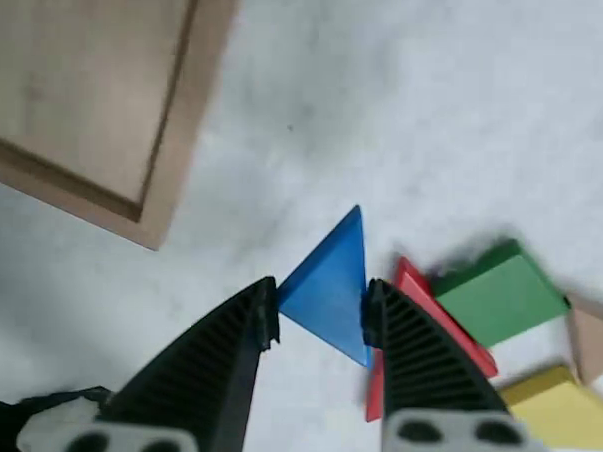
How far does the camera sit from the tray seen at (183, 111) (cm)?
Its depth is about 14 cm.

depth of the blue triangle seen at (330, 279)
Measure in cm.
Somewhere near 12 cm.

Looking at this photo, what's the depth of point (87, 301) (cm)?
The camera is 20 cm from point (87, 301).

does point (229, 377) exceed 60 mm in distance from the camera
Yep.

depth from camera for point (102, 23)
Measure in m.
Its depth is about 0.14 m.

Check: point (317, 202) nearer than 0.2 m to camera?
Yep.

